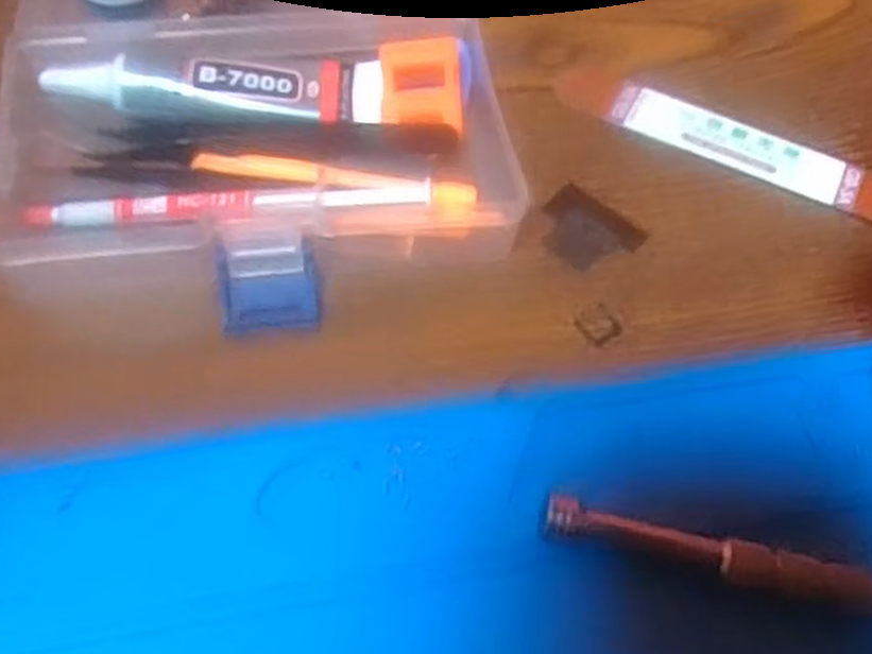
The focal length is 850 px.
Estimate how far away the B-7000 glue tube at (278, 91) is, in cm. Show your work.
Edges: (44, 70), (462, 102)
Physical size ≈ 13.1 cm
Apparent size = √((462 - 44)² + (102 - 70)²) = 419 px
Distance = focal length × physical size / apparent size = 850 × 13.1 / 419 = 26.6 cm
